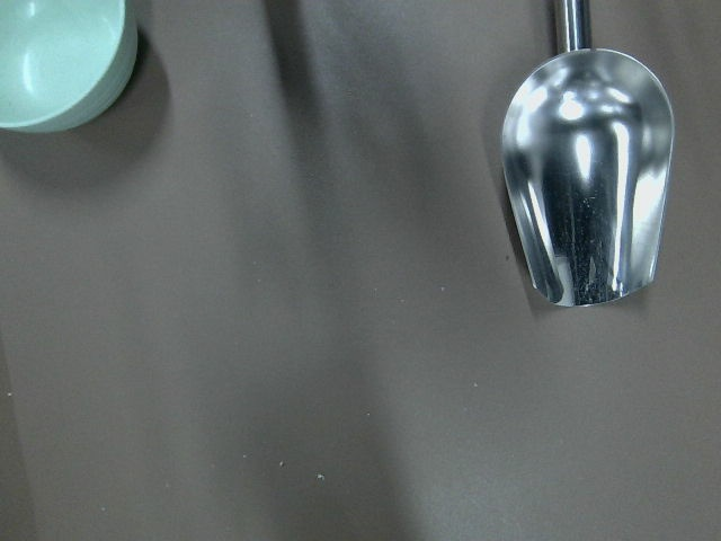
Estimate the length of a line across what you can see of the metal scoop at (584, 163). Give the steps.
Physical span ≈ 14.7 cm
Edge pixels: (568, 306), (597, 49)
Apparent span = √((597 − 568)² + (306 − 49)²) = 259 px
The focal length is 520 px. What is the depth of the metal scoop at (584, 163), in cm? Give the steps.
Depth = focal length × physical span / apparent span = 520 × 14.7 / 259 = 29.5 cm
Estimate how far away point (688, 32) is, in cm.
33.2
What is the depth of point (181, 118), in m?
0.361
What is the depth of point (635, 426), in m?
0.316
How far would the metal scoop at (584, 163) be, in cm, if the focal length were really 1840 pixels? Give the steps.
Depth = focal length × physical span / apparent span = 1840 × 14.7 / 259 = 104.4 cm
